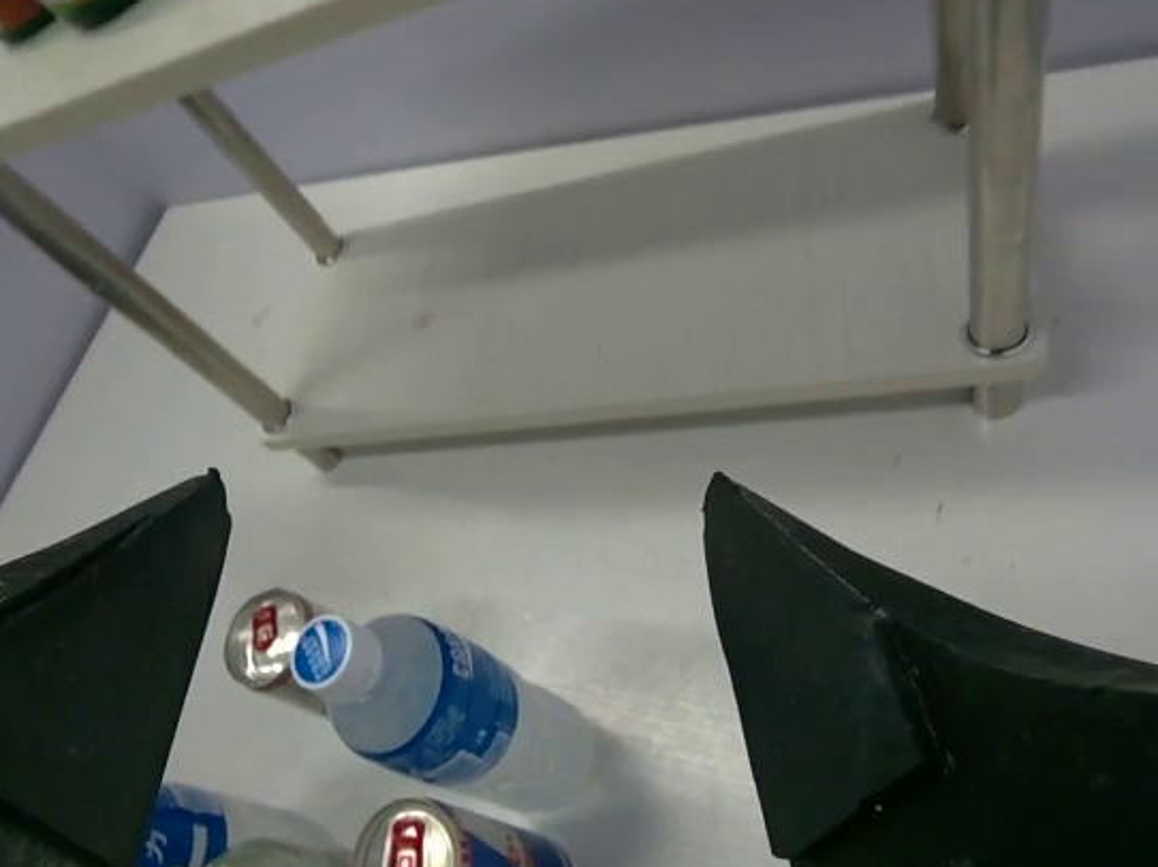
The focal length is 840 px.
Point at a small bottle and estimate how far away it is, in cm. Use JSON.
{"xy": [419, 697], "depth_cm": 33.6}
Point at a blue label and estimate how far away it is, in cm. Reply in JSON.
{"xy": [462, 739], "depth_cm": 35.3}
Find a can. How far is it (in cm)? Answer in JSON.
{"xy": [428, 855], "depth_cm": 33.7}
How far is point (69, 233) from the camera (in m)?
0.46
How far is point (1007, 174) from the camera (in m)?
0.32
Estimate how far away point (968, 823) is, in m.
0.07
